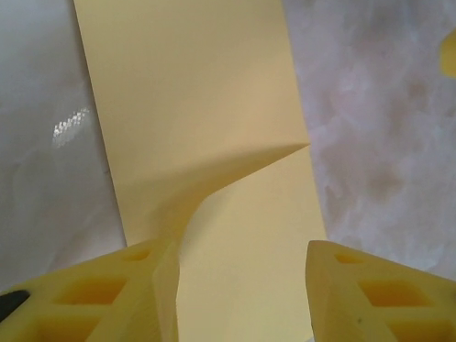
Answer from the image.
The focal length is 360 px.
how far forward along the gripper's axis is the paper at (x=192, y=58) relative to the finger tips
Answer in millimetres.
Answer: The forward offset of the paper at (x=192, y=58) from the gripper's fingertips along the approach axis is 74 mm.
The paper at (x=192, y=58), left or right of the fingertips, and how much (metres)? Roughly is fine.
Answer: The side offset from the fingertips to the paper at (x=192, y=58) works out to 0.02 m left.
